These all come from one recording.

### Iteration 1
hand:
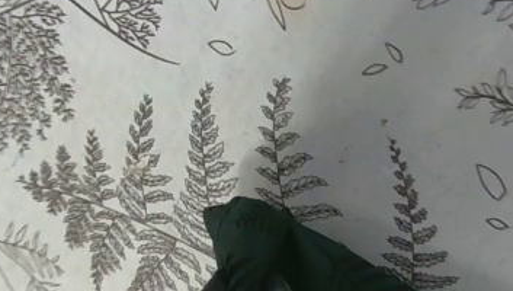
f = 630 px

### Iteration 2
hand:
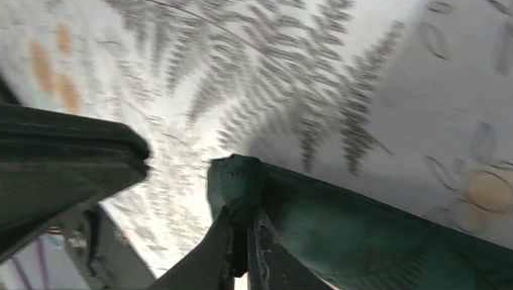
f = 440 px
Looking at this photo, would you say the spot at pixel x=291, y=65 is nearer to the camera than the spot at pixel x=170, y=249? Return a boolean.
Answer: true
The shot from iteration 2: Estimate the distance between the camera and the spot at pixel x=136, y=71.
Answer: 21.8 cm
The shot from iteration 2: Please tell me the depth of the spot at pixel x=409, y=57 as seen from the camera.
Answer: 11.8 cm
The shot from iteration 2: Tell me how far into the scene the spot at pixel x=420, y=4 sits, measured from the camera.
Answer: 11.2 cm
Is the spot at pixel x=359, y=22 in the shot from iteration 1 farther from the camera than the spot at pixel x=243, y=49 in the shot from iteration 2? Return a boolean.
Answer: false
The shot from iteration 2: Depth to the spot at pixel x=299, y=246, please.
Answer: 14.3 cm
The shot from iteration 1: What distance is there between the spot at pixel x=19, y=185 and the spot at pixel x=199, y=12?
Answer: 8.0 cm
